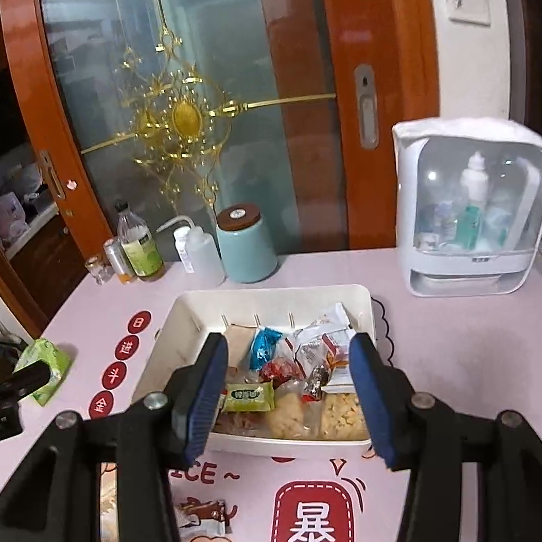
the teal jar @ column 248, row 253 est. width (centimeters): 10.1
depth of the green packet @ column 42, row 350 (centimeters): 47.4
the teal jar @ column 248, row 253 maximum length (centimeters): 15.8
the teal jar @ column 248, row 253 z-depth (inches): 23.6
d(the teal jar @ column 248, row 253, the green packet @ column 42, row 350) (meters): 0.482
